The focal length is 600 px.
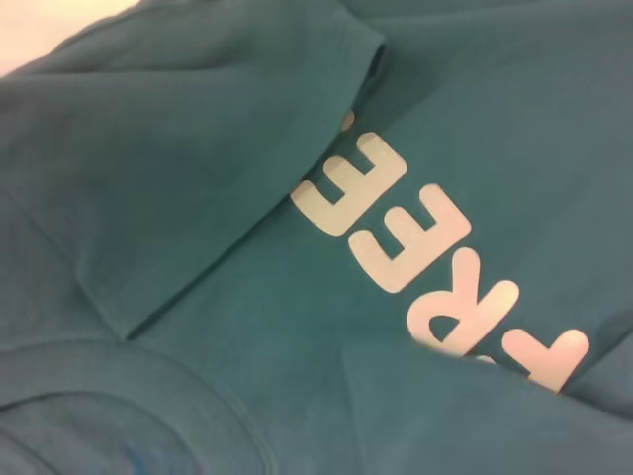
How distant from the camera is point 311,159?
0.286 meters

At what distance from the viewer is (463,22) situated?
0.306 meters

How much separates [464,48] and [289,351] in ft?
0.572

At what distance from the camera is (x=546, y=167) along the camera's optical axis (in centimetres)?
28.6

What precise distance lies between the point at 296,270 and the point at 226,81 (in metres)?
0.103

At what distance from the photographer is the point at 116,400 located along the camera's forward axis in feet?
0.860

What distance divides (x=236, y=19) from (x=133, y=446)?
208 millimetres

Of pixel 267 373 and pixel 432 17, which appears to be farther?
pixel 432 17

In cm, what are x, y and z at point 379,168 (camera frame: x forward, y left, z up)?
(29.1, -2.8, 3.4)

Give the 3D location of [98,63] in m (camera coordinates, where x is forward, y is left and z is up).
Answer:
(0.307, 0.114, 0.089)

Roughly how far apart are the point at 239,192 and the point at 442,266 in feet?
0.335

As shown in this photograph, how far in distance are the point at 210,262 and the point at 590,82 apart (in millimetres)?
205

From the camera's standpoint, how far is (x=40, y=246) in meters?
0.288

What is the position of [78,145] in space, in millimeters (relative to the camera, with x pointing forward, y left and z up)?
(299, 121, 46)

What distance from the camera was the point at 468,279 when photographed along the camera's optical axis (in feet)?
0.887

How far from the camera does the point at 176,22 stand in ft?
1.025

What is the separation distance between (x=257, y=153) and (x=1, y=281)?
13.4 centimetres

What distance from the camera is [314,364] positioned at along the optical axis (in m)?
0.262

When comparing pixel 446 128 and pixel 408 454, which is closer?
pixel 408 454

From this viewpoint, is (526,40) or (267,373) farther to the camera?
(526,40)

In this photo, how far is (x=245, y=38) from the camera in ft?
0.995
